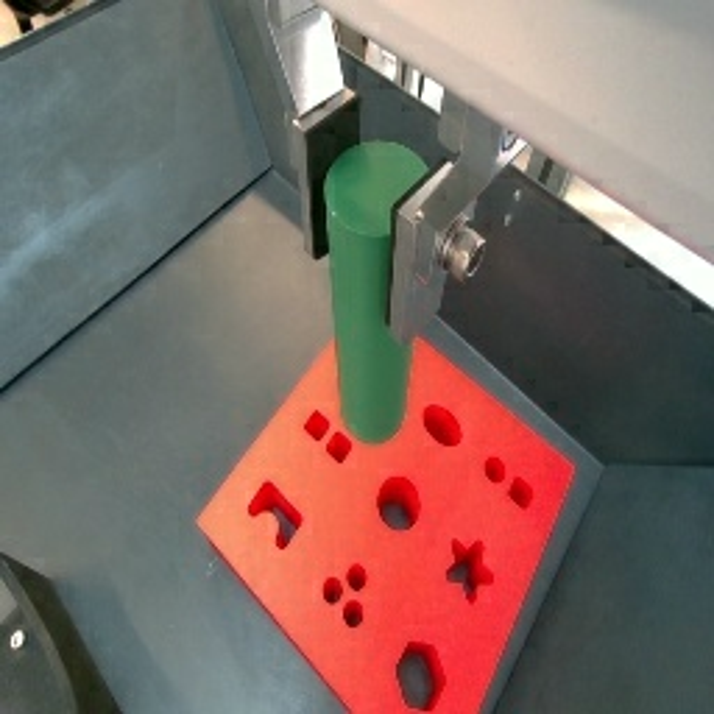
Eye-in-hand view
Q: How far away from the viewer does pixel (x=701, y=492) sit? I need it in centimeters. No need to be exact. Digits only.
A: 35
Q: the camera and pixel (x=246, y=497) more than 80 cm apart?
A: No.
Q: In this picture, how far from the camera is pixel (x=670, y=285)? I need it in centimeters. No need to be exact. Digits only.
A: 31
